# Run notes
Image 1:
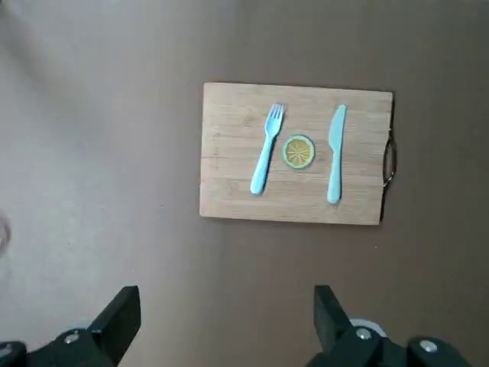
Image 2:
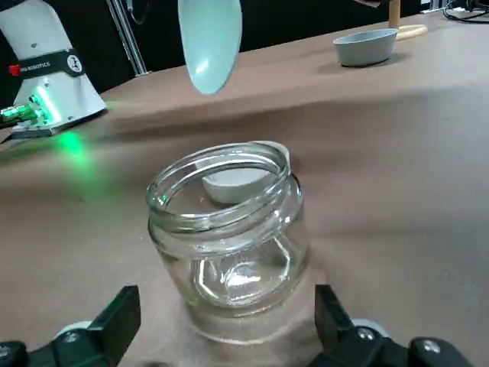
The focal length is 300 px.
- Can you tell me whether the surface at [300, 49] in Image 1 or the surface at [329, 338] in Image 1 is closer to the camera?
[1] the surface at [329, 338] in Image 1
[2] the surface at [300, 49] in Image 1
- [1]
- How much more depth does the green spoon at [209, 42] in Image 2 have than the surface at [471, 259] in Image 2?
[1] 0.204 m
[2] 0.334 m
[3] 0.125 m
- [1]
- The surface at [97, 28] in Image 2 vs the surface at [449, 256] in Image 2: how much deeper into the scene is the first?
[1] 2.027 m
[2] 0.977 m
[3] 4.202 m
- [2]
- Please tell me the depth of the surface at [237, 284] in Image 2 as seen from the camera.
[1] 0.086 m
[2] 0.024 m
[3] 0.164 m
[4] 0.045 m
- [3]
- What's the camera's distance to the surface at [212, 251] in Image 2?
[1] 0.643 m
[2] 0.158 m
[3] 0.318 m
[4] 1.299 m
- [2]
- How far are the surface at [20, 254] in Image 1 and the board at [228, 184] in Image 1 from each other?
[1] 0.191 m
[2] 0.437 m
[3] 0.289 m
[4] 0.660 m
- [2]
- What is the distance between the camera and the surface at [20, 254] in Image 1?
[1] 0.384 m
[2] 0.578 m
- [2]
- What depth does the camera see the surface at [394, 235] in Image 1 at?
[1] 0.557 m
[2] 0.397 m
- [1]
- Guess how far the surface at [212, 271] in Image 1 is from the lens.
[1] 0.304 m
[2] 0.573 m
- [2]
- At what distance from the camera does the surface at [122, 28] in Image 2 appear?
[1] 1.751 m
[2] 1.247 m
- [2]
